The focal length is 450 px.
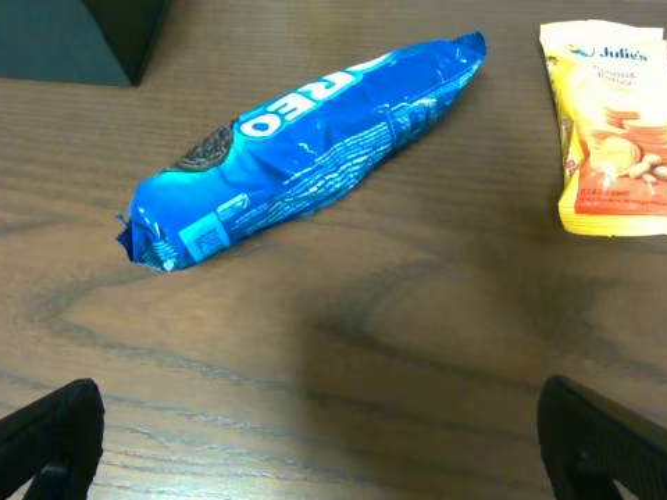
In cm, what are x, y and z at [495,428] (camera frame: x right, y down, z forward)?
(6.5, 7.2, 18.3)

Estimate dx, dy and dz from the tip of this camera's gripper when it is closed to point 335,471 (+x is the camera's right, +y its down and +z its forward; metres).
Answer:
(0.005, 0.053, 0.083)

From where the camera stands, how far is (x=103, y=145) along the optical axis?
23.9 cm

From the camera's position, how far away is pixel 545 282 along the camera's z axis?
20.6 cm

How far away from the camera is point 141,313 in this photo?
0.666ft

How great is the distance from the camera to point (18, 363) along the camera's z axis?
19.5cm

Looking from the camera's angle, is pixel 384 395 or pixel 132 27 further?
pixel 132 27

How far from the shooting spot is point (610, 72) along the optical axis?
227 mm

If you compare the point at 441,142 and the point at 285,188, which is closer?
the point at 285,188

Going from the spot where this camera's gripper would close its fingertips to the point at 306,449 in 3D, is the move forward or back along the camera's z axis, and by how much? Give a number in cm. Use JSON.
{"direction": "forward", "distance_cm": 8.6}

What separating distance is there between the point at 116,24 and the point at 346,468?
235 mm

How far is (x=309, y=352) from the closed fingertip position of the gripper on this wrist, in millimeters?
101

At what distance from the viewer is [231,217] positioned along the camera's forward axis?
0.611ft

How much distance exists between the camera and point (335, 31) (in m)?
0.27

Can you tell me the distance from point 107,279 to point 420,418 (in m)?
0.15

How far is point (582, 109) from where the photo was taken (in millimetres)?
217

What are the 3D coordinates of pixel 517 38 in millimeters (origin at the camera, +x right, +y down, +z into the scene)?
(105, -122, 261)

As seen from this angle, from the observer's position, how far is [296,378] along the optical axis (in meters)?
0.19

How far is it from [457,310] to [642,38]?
7.01 inches

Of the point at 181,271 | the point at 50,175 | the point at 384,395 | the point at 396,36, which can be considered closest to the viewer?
the point at 384,395

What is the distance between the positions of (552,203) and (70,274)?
0.23 meters

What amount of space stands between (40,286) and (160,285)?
0.06 meters

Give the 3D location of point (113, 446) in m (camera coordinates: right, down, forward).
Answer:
(-0.091, 0.081, 0.182)

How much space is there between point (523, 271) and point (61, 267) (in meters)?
0.22

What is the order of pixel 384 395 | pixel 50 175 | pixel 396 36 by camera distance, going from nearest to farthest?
pixel 384 395, pixel 50 175, pixel 396 36

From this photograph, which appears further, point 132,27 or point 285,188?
point 132,27

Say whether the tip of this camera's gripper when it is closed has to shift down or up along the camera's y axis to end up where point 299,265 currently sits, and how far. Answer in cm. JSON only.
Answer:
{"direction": "up", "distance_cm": 2.7}
